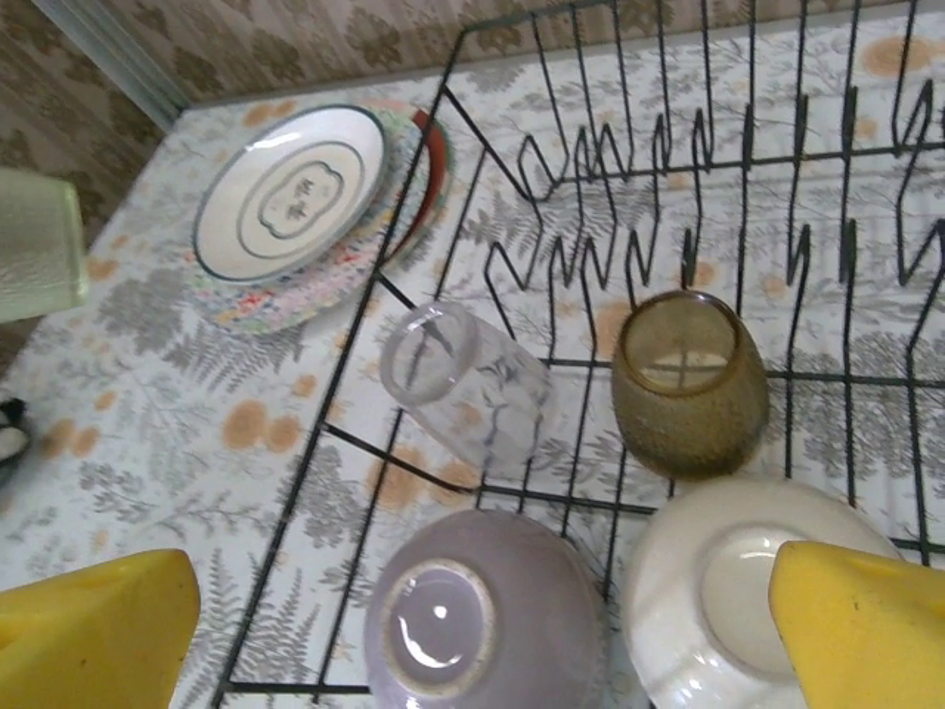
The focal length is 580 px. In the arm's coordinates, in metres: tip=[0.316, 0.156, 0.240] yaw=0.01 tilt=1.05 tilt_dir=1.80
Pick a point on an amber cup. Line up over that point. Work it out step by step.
Amber cup: pixel (687, 383)
Spot straight below the gripper: (633, 657)
Gap right in the picture ≈ 0.041 m
Gap up in the picture ≈ 0.090 m
Picture right, in the arm's axes = (cos(yaw), sin(yaw)) = (cos(0.01), sin(0.01)) = (1.000, 0.010)
Picture up, in the arm's axes = (-sin(yaw), cos(yaw)) = (-0.010, 1.000)
Move = gap right × picture right + gap up × picture up = 0.041 × (1.000, 0.010) + 0.090 × (-0.010, 1.000) = (0.040, 0.090) m
New position = tip + move = (0.316, 0.156) + (0.040, 0.090) = (0.356, 0.246) m
Length of the move = √(0.040² + 0.090²) = 0.098 m
Lined up already (within 0.02 m)? 0.098 ≥ 0.02, so no
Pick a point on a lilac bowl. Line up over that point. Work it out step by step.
Lilac bowl: pixel (488, 609)
Spot straight below the gripper: (633, 657)
Gap right in the picture ≈ -0.049 m
Gap up in the picture ≈ 0.017 m
Picture right, in the arm's axes = (cos(yaw), sin(yaw)) = (cos(0.01), sin(0.01)) = (1.000, 0.010)
Picture up, in the arm's axes = (-sin(yaw), cos(yaw)) = (-0.010, 1.000)
Move = gap right × picture right + gap up × picture up = -0.049 × (1.000, 0.010) + 0.017 × (-0.010, 1.000) = (-0.049, 0.017) m
New position = tip + move = (0.316, 0.156) + (-0.049, 0.017) = (0.267, 0.173) m
Length of the move = √((-0.049)² + 0.017²) = 0.052 m
Lined up already (within 0.02 m)? 0.052 ≥ 0.02, so no
